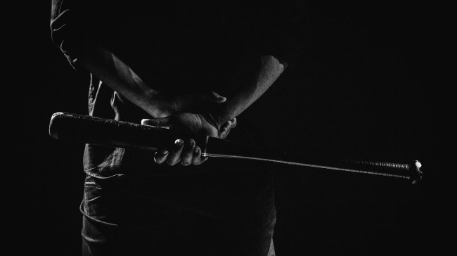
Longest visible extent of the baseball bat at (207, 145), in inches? 31.9 inches
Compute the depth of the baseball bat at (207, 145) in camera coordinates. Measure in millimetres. 887 millimetres
